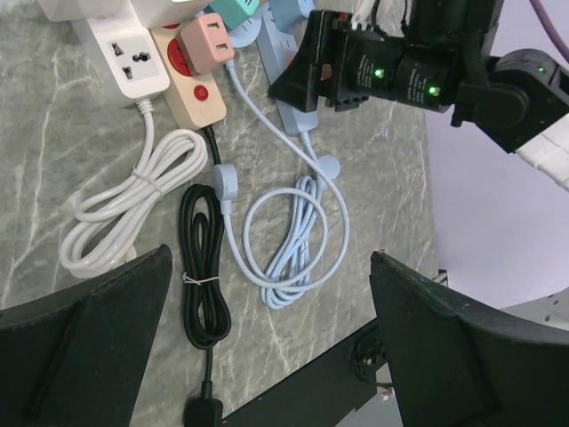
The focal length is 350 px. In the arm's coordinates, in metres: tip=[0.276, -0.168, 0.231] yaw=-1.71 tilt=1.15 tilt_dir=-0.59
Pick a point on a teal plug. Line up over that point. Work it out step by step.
Teal plug: at (236, 12)
Where the gripper would land: (121, 248)
Gap right in the image ~ 0.085 m
Gap up in the image ~ 0.227 m
Image right, in the arm's axes = (cos(yaw), sin(yaw)) = (cos(-1.71), sin(-1.71)) = (-0.139, -0.990)
Image up, in the arm's axes = (-sin(yaw), cos(yaw)) = (0.990, -0.139)
Move = gap right * image right + gap up * image up = 0.085 * (-0.139, -0.990) + 0.227 * (0.990, -0.139) = (0.213, -0.116) m
Target = tip + move = (0.276, -0.168) + (0.213, -0.116) = (0.489, -0.284) m
Distance to move = sqrt(0.213**2 + (-0.116)**2) = 0.243 m
Lined up already (within 0.02 m)? 0.243 >= 0.02, so no
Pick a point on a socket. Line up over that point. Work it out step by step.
Socket: at (194, 100)
Where the gripper would land: (121, 248)
Gap right in the image ~ 0.067 m
Gap up in the image ~ 0.145 m
Image right, in the arm's axes = (cos(yaw), sin(yaw)) = (cos(-1.71), sin(-1.71)) = (-0.139, -0.990)
Image up, in the arm's axes = (-sin(yaw), cos(yaw)) = (0.990, -0.139)
Move = gap right * image right + gap up * image up = 0.067 * (-0.139, -0.990) + 0.145 * (0.990, -0.139) = (0.134, -0.086) m
Target = tip + move = (0.276, -0.168) + (0.134, -0.086) = (0.410, -0.254) m
Distance to move = sqrt(0.134**2 + (-0.086)**2) = 0.159 m
Lined up already (within 0.02 m)? 0.159 >= 0.02, so no
